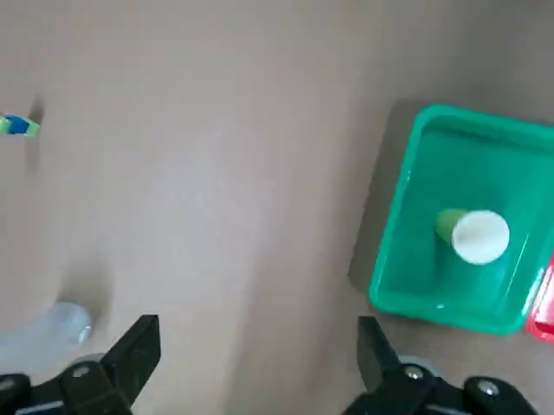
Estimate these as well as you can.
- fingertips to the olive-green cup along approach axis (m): 0.301
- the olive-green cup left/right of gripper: right
